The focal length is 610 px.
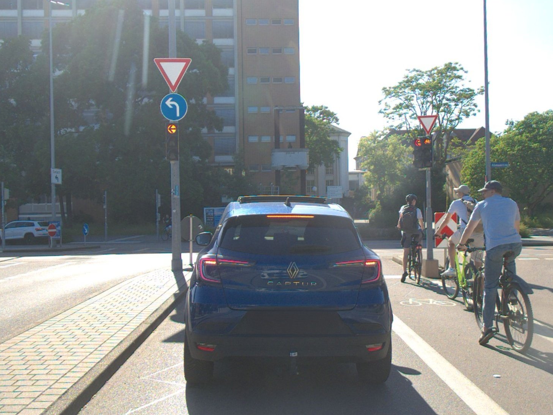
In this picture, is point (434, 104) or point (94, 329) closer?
point (94, 329)

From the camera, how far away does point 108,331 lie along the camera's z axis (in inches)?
273

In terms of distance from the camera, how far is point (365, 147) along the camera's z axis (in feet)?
260

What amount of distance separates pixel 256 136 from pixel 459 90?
85.0 feet

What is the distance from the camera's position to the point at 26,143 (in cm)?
4937

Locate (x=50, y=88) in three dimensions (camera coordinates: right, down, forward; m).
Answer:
(-18.85, -9.44, 51.54)

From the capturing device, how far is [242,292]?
485 cm

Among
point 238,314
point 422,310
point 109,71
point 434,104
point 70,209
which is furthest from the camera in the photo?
point 434,104

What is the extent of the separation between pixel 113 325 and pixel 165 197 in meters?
46.9

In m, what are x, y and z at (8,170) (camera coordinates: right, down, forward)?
(-20.15, -2.66, 46.48)

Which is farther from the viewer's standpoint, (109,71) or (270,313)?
(109,71)

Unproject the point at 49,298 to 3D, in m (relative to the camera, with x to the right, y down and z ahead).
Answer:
(-3.93, 1.50, 10.70)

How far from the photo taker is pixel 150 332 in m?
7.12

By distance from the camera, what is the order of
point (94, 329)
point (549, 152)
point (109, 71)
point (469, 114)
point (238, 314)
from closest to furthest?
point (238, 314) → point (94, 329) → point (549, 152) → point (109, 71) → point (469, 114)

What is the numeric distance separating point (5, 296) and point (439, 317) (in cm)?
770

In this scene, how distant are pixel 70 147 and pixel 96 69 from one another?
21.2ft

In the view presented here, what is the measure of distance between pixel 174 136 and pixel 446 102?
95.6 ft

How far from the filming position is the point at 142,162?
5256 centimetres

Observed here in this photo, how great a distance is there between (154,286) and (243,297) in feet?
20.6

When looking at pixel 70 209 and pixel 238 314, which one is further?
pixel 70 209

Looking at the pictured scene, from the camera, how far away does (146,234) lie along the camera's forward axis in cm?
4971

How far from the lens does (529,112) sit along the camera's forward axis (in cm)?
4630

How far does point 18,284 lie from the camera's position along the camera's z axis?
13311 millimetres
